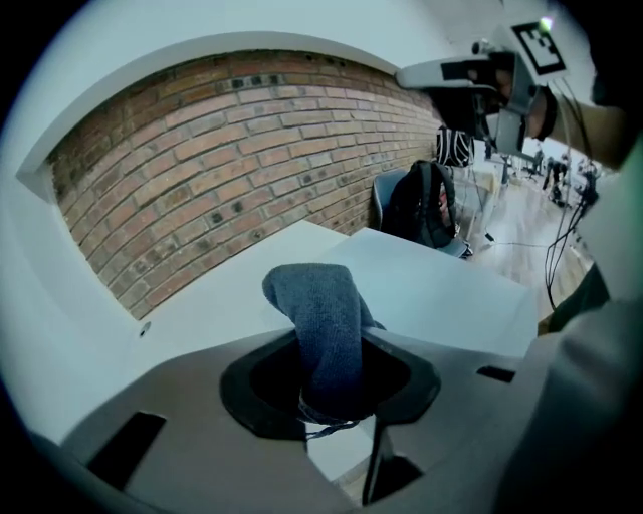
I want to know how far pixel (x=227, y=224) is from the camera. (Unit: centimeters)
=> 46.1cm.
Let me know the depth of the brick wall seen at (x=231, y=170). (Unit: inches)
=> 16.0in.
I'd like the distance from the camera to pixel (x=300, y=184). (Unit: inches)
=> 22.3in.
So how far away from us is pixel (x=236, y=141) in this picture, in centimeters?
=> 37.7cm.
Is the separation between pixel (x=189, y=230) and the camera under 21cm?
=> No.
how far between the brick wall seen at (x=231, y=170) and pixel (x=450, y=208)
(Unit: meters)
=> 0.989m.
